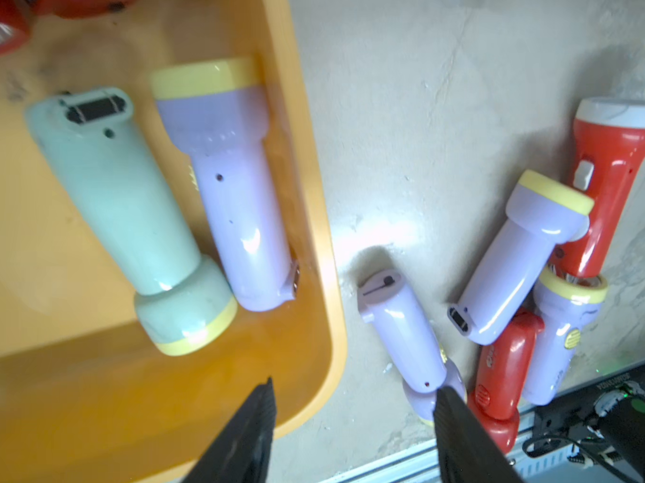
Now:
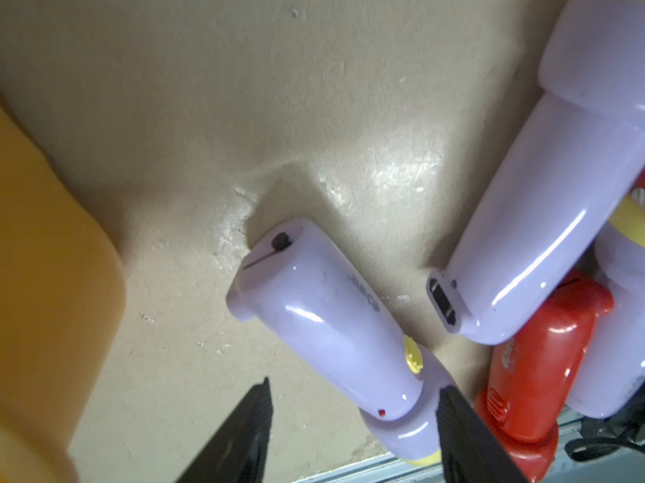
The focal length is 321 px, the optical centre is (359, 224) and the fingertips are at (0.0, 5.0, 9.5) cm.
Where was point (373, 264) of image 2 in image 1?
[421, 299]
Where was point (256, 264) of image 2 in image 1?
[373, 292]
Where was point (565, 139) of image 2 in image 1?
[517, 239]
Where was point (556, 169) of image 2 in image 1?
[513, 252]
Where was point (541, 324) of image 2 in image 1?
[508, 337]
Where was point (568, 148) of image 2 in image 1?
[518, 243]
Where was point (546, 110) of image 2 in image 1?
[508, 226]
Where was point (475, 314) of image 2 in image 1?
[478, 325]
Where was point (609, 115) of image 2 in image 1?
[532, 232]
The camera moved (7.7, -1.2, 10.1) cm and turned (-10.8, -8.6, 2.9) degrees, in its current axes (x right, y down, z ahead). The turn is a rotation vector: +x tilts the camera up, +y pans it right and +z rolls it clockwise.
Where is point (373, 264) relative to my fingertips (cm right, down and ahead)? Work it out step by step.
Match in image 1: (421, 299)
Lens distortion: small
With the camera's turn undone = (421, 299) rotated by (10.8, 8.6, -2.9) degrees = (473, 234)
Parallax in x = 473 − 373 = 100 px
Pixels from centre = 473 − 359 = 114 px
Depth = (focal length × move right − pixels from centre × move ahead) / parallax = (321 × 7.7 − 114 × 10.1) / 100 = (2471.7 − 1151.4) / 100 = 1320.3 / 100 = 13.2 cm
Right of the camera = (x − centre x) × depth / focal length = (373 − 359) × 13.2 / 321 = 0.6 cm
Down from the camera = (y − centre y) × depth / focal length = (264 − 224) × 13.2 / 321 = 1.6 cm
Offset = (right, down, depth) − fingertips = (0.6, 1.6, 13.2) − (0.0, 5.0, 9.5) = (0.6, -3.4, 3.7) cm
Between the fingers? no
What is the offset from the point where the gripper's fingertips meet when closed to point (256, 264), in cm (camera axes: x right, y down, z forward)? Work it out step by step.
Match in image 1: (373, 292)
Lens distortion: small
With the camera's turn undone = (373, 292) rotated by (10.8, 8.6, -2.9) degrees = (423, 229)
Parallax in x = 423 − 256 = 167 px
Pixels from centre = 423 − 359 = 64 px
Depth = (focal length × move right − pixels from centre × move ahead) / parallax = (321 × 7.7 − 64 × 10.1) / 167 = (2471.7 − 646.4) / 167 = 1825.3 / 167 = 10.9 cm
Right of the camera = (x − centre x) × depth / focal length = (256 − 359) × 10.9 / 321 = -3.5 cm
Down from the camera = (y − centre y) × depth / focal length = (264 − 224) × 10.9 / 321 = 1.4 cm
Offset = (right, down, depth) − fingertips = (-3.5, 1.4, 10.9) − (0.0, 5.0, 9.5) = (-3.5, -3.6, 1.4) cm
Between the fingers? no
